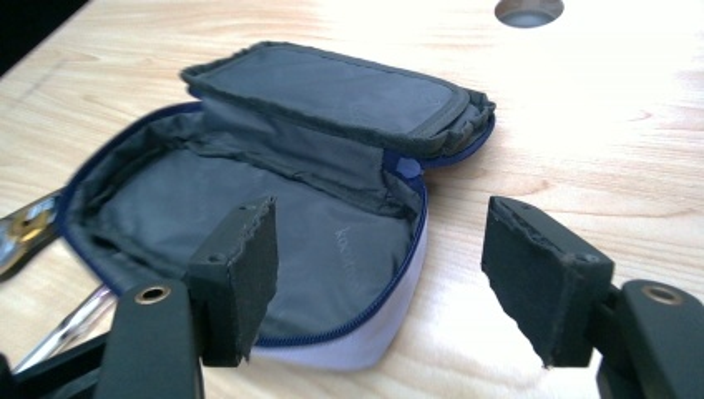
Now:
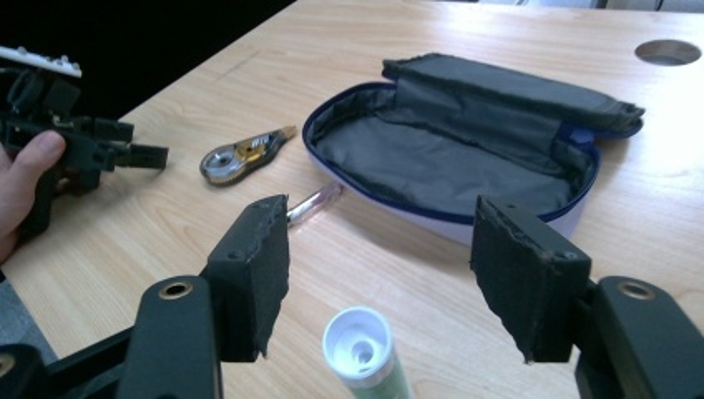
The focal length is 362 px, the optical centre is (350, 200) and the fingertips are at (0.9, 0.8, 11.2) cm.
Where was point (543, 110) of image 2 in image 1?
[358, 137]
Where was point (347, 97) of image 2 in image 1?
[134, 134]
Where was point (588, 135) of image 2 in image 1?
[415, 167]
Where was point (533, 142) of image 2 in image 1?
[362, 174]
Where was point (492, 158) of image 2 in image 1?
[321, 198]
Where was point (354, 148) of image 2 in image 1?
[150, 208]
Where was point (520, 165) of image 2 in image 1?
[353, 205]
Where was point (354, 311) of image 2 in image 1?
out of view
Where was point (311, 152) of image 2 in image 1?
[70, 239]
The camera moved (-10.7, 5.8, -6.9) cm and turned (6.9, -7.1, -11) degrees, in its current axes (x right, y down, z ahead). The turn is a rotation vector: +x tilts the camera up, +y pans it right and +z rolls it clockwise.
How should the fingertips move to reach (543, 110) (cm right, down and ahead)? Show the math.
Match in image 1: (358, 137)
Lens distortion: small
With the camera's turn undone = (358, 137) rotated by (-6.9, 7.1, 11) degrees = (410, 187)
Parallax in x = 410 - 543 = -133 px
Pixels from centre = 410 - 350 = 60 px
Depth = (focal length × move right - pixels from centre × move ahead) / parallax = (362 × (-10.7) - 60 × (-6.9)) / (-133) = (-3873.4 - (-414)) / (-133) = -3459.4 / (-133) = 26.0 cm
Right of the camera = (x - centre x) × depth / focal length = (543 - 350) × 26.0 / 362 = 13.9 cm
Down from the camera = (y - centre y) × depth / focal length = (110 - 200) × 26.0 / 362 = -6.5 cm
From the fingertips = (right, down, depth) - fingertips = (13.9, -6.5, 26.0) - (0.9, 0.8, 11.2) = (13.0, -7.3, 14.8) cm
Is that point where the fingertips would close? no
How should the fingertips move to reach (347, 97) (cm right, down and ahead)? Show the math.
Match in image 1: (134, 134)
Lens distortion: small
With the camera's turn undone = (134, 134) rotated by (-6.9, 7.1, 11) degrees = (205, 148)
Parallax in x = 205 - 347 = -142 px
Pixels from centre = 205 - 350 = -145 px
Depth = (focal length × move right - pixels from centre × move ahead) / parallax = (362 × (-10.7) - (-145) × (-6.9)) / (-142) = (-3873.4 - 1000.5) / (-142) = -4873.9 / (-142) = 34.3 cm
Right of the camera = (x - centre x) × depth / focal length = (347 - 350) × 34.3 / 362 = -0.3 cm
Down from the camera = (y - centre y) × depth / focal length = (97 - 200) × 34.3 / 362 = -9.8 cm
From the fingertips = (right, down, depth) - fingertips = (-0.3, -9.8, 34.3) - (0.9, 0.8, 11.2) = (-1.2, -10.6, 23.1) cm
Is that point where the fingertips would close? no
